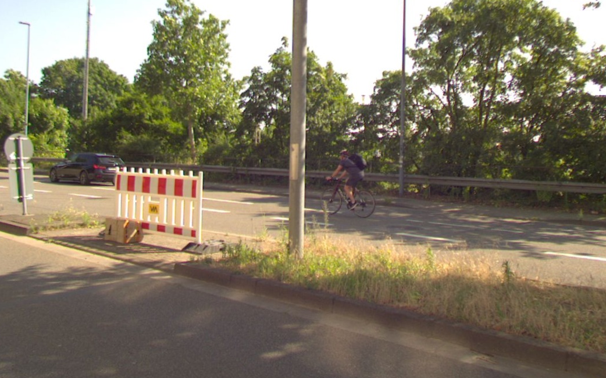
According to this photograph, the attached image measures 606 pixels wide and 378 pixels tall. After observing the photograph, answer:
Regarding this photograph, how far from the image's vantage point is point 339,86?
27071mm

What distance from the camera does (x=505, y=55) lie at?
23.7 meters

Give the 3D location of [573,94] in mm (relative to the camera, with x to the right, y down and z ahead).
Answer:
(8908, -3057, 19101)

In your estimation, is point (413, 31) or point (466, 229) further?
point (413, 31)

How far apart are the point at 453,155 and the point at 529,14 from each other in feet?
18.6

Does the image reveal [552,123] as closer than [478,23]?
Yes

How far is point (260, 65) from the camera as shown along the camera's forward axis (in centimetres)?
2843

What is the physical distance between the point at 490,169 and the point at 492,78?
346cm

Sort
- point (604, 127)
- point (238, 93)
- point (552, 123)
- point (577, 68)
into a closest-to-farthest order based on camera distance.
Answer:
1. point (604, 127)
2. point (552, 123)
3. point (577, 68)
4. point (238, 93)

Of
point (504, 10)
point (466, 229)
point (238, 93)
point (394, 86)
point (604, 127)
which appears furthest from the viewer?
point (238, 93)

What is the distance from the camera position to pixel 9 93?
44621 millimetres

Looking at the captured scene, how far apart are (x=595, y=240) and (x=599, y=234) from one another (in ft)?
4.18

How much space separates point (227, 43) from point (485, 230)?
23069 mm

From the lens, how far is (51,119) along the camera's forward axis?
4475cm

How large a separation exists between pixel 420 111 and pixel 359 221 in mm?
13554

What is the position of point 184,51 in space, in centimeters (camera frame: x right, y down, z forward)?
(-628, -709, 3010)

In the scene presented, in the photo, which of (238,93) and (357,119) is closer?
(357,119)

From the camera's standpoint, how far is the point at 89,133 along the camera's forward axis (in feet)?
124

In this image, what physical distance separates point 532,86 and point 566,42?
186 centimetres

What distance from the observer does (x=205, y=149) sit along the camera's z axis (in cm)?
3027

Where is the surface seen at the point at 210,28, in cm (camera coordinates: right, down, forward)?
(-528, -887, 3226)

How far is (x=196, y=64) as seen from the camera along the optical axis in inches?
1310

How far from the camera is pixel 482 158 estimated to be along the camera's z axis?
20.5 metres
